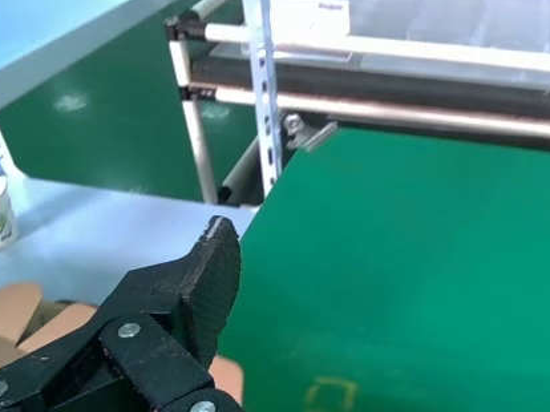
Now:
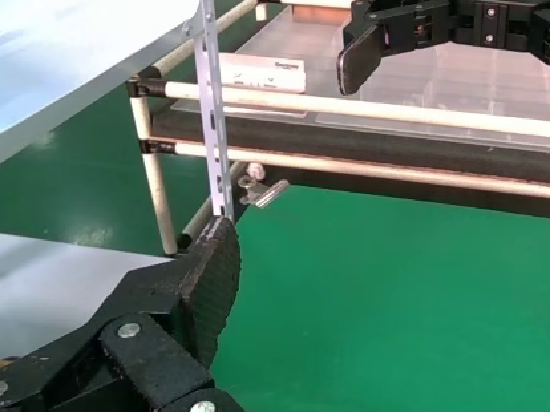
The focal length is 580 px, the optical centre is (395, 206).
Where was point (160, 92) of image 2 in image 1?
[199, 35]
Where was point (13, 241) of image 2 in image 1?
[57, 188]
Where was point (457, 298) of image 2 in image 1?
[524, 242]
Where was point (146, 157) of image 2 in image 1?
[186, 104]
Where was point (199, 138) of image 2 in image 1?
[242, 81]
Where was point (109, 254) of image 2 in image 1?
[152, 202]
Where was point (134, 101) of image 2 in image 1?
[173, 45]
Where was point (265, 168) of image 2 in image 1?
[304, 117]
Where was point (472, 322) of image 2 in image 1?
[541, 266]
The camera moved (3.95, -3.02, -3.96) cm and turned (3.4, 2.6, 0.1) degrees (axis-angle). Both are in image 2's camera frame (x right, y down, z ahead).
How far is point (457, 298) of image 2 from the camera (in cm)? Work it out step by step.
Same point in image 1: (524, 242)
Lens distortion: small
Corrected for the turn = (524, 242) rotated by (-3.4, -2.6, -0.1) degrees = (497, 276)
Disparity in x = 497 - 457 = 40 px
Pixels from centre = 497 - 395 = 102 px
Depth = (focal length * move right - pixels from centre * move ahead) / disparity = (580 * 3.95 - 102 * (-3.96)) / 40 = (2291 - (-403.92)) / 40 = 2694.92 / 40 = 67.4 cm
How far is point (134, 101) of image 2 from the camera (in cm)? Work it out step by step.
Same point in image 1: (173, 45)
Lens distortion: small
Corrected for the turn = (173, 45) rotated by (-3.4, -2.6, -0.1) degrees = (146, 79)
Disparity in y = 79 - 101 = -22 px
Pixels from centre = 79 - 206 = -127 px
Depth = (focal length * move down - pixels from centre * move ahead) / disparity = (580 * (-3.02) - (-127) * (-3.96)) / (-22) = (-1751.6 - 502.92) / (-22) = -2254.52 / (-22) = 102.5 cm
